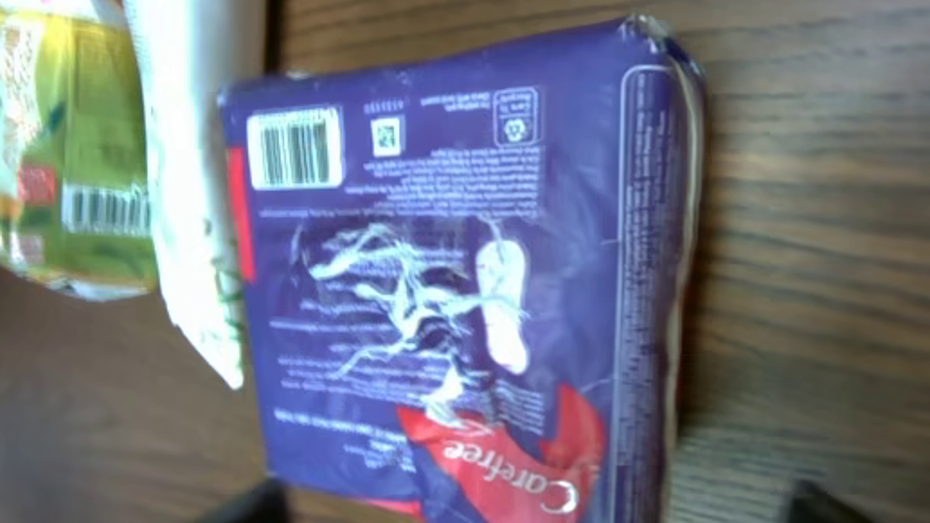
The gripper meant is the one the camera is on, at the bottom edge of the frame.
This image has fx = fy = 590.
To point straight at the packet @ x=465, y=186, the robot's hand shifts in its camera picture up.
Taken left-right from the claw, the packet @ x=465, y=186 is located 16 mm to the left.
Counting only the direction the gripper points, the packet @ x=465, y=186 is ahead of the jaw tips by 59 mm.
